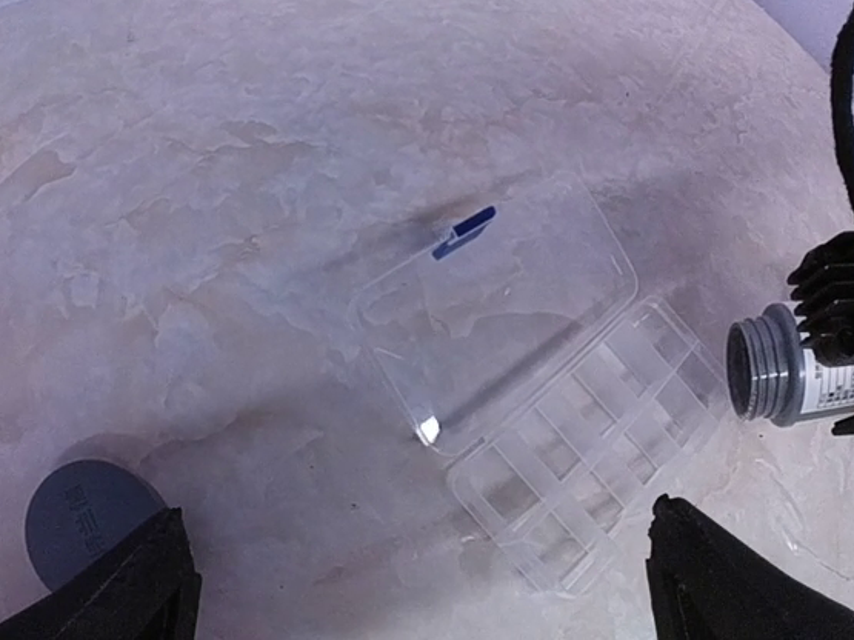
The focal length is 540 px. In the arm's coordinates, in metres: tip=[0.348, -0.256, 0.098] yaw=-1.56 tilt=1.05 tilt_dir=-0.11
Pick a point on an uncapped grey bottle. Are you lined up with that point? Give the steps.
Uncapped grey bottle: pixel (782, 371)
Going straight down, the gripper lands at: (365, 563)
Offset right in the picture ≈ 0.147 m
Offset up in the picture ≈ 0.051 m
Picture right, in the arm's axes = (cos(yaw), sin(yaw)) = (cos(-1.56), sin(-1.56)) = (0.011, -1.000)
Picture up, in the arm's axes = (-sin(yaw), cos(yaw)) = (1.000, 0.011)
Move = offset right * picture right + offset up * picture up = 0.147 * (0.011, -1.000) + 0.051 * (1.000, 0.011) = (0.053, -0.146) m
Goal = tip + move = (0.348, -0.256) + (0.053, -0.146) = (0.401, -0.402) m
Distance to move = sqrt(0.053^2 + (-0.146)^2) = 0.155 m
Lined up (within 0.02 m)? 0.155 >= 0.02, so no
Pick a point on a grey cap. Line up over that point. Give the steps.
Grey cap: pixel (86, 516)
Going straight down, the gripper lands at: (365, 563)
Offset right in the picture ≈ -0.093 m
Offset up in the picture ≈ 0.004 m
Picture right, in the arm's axes = (cos(yaw), sin(yaw)) = (cos(-1.56), sin(-1.56)) = (0.011, -1.000)
Picture up, in the arm's axes = (-sin(yaw), cos(yaw)) = (1.000, 0.011)
Move = offset right * picture right + offset up * picture up = -0.093 * (0.011, -1.000) + 0.004 * (1.000, 0.011) = (0.003, 0.093) m
Goal = tip + move = (0.348, -0.256) + (0.003, 0.093) = (0.351, -0.163) m
Distance to move = sqrt(0.003^2 + 0.093^2) = 0.093 m
Lined up already (within 0.02 m)? 0.093 >= 0.02, so no
